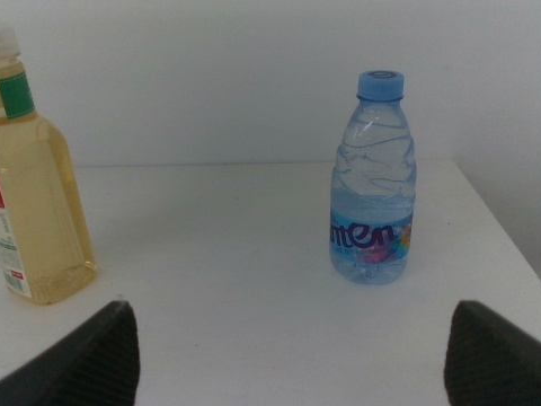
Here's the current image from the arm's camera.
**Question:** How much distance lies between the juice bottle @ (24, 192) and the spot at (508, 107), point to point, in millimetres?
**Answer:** 522

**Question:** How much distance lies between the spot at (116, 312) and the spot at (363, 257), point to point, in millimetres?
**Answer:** 307

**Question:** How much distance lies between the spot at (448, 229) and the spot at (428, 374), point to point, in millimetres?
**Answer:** 193

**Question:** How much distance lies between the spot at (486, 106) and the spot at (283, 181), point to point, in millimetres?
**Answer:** 252

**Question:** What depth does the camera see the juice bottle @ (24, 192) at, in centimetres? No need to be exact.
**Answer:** 36

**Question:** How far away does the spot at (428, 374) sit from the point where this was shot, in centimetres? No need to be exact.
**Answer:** 33

